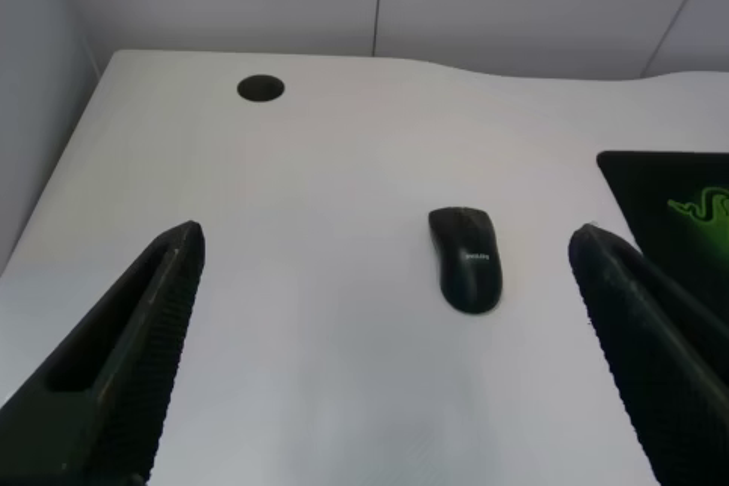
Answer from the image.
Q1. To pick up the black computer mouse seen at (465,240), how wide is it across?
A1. I'd estimate 5.0 cm.

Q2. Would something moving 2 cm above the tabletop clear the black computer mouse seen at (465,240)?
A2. no

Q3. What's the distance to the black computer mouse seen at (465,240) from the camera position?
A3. 43.0 cm or so.

